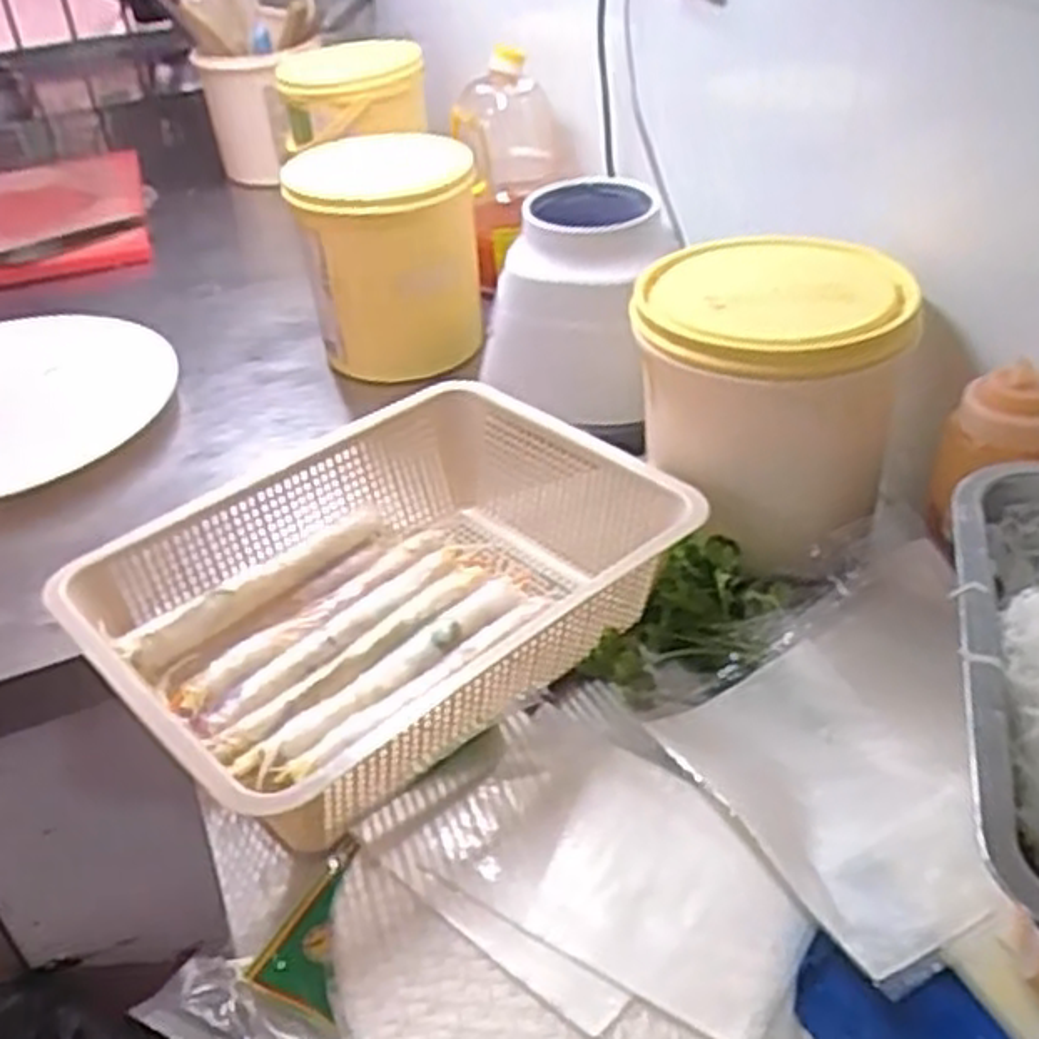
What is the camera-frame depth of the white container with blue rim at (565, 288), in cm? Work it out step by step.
Edges: (622, 177), (577, 426)
Actual span across the view ≈ 21.7 cm
Apparent span = √((622 − 577)² + (426 − 177)²) = 253 px
Focal length ≈ 1080 px
Depth = focal length × actual span / apparent span = 1080 × 21.7 / 253 = 92.6 cm
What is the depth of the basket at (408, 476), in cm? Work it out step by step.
Edges: (190, 776), (630, 454)
Actual span across the view ≈ 34.6 cm
Apparent span = √((630 − 190)² + (776 − 454)²) = 545 px
Depth = focal length × actual span / apparent span = 1080 × 34.6 / 545 = 68.6 cm
